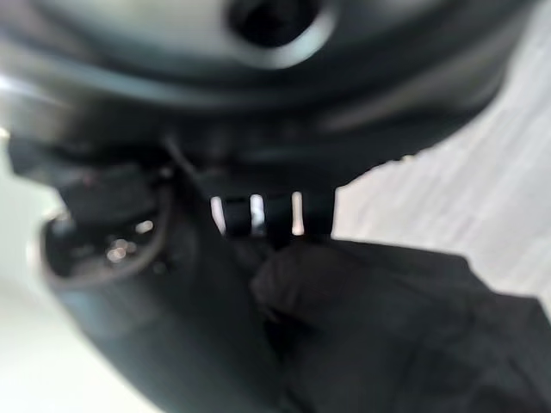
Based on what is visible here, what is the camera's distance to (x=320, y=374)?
85 millimetres

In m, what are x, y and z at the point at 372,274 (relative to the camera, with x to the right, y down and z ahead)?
(0.039, 0.024, 0.104)

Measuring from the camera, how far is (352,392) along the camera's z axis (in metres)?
0.080

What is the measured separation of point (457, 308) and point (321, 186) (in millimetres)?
63

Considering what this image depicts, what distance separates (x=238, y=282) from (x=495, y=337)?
0.275 feet

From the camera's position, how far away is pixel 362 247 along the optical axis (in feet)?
0.390

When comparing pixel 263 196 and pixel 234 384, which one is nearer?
pixel 234 384

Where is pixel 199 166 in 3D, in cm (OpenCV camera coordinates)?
(-2.0, -1.3, 6.7)

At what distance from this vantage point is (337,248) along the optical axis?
0.119 meters

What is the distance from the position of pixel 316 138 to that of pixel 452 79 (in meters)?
0.031

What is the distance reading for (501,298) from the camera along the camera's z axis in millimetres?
93

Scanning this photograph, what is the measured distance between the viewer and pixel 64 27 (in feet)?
0.142

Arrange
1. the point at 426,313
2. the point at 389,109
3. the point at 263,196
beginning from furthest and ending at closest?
the point at 263,196, the point at 426,313, the point at 389,109

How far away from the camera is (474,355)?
8.0 centimetres

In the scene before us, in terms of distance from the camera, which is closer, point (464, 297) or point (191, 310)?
point (191, 310)

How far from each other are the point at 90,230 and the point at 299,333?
73mm

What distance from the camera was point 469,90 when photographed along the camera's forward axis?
0.061 metres

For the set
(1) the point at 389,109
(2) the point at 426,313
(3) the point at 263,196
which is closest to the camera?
(1) the point at 389,109

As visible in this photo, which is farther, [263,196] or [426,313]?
[263,196]

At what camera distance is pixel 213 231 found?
76 mm

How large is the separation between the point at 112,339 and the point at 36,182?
4.3cm

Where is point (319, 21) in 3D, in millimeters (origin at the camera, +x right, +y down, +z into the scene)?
(8, -35, 47)
